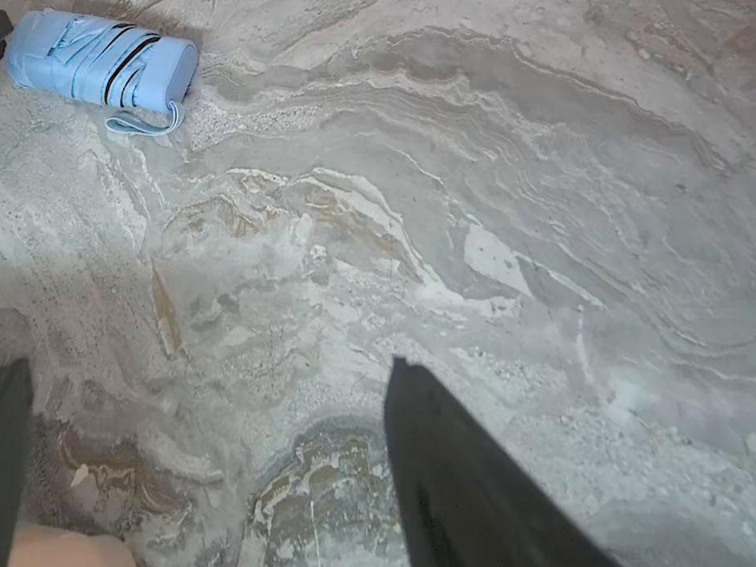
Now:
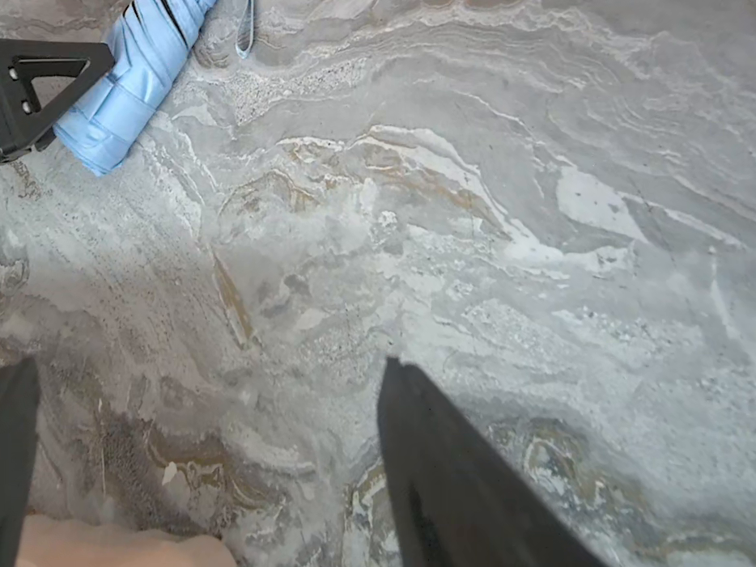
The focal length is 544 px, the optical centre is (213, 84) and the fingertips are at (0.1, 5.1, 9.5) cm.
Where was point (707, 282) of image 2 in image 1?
[574, 335]
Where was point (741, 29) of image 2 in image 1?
[620, 130]
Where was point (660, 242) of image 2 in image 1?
[541, 297]
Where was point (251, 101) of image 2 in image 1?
[208, 129]
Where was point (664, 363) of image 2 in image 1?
[534, 400]
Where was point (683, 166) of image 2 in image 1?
[565, 235]
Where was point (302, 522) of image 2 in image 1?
[204, 528]
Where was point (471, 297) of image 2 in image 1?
[382, 329]
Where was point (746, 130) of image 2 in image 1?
[615, 212]
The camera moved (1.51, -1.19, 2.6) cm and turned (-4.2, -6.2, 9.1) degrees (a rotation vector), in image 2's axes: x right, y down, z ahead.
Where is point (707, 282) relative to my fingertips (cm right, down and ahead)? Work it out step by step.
In image 1: (574, 335)
Lens distortion: small, but non-square pixels can throw off triangulation
Depth ≈ 21.0 cm
Right of the camera ≈ 19.2 cm
Down from the camera ≈ 7.2 cm
From the fingertips = (right, down, depth) - fingertips = (19.2, 7.2, 21.0) - (0.1, 5.1, 9.5) = (19.1, 2.1, 11.5) cm
Between the fingers? no
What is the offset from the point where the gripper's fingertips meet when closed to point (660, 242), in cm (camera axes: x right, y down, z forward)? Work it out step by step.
In image 1: (541, 297)
Lens distortion: small, but non-square pixels can throw off triangulation
Depth ≈ 22.1 cm
Right of the camera ≈ 18.3 cm
Down from the camera ≈ 6.0 cm
From the fingertips = (right, down, depth) - fingertips = (18.3, 6.0, 22.1) - (0.1, 5.1, 9.5) = (18.2, 0.9, 12.6) cm
Between the fingers? no
